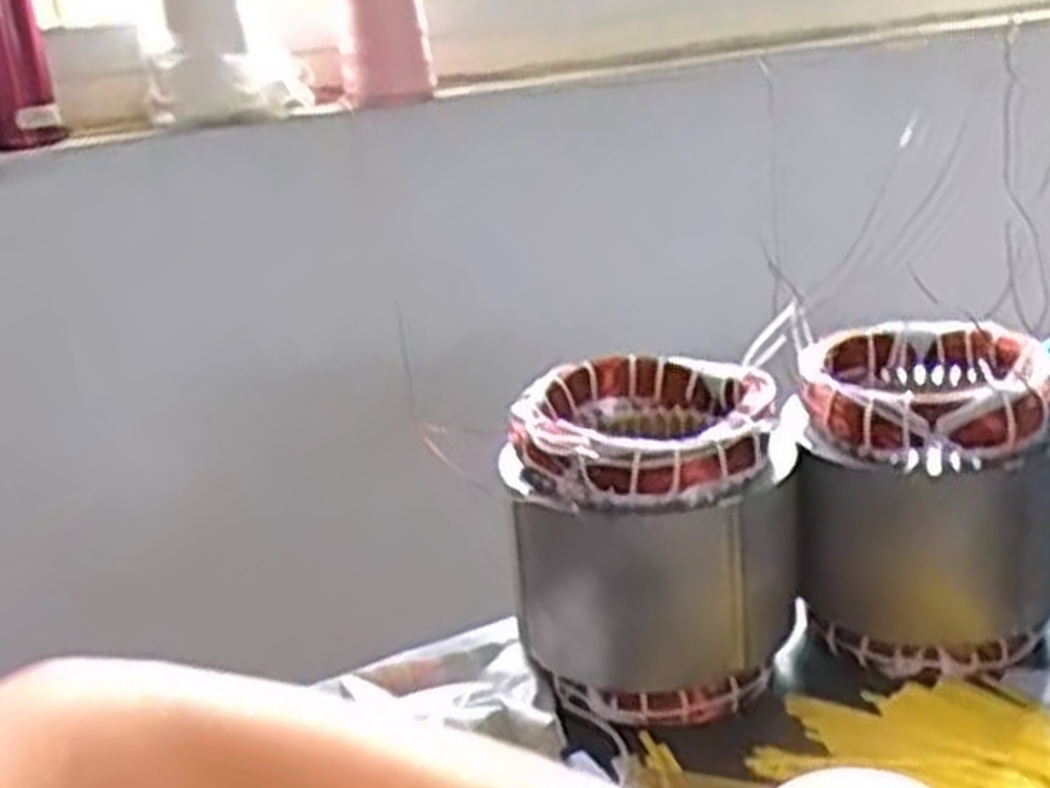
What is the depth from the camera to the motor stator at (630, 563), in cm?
71.8
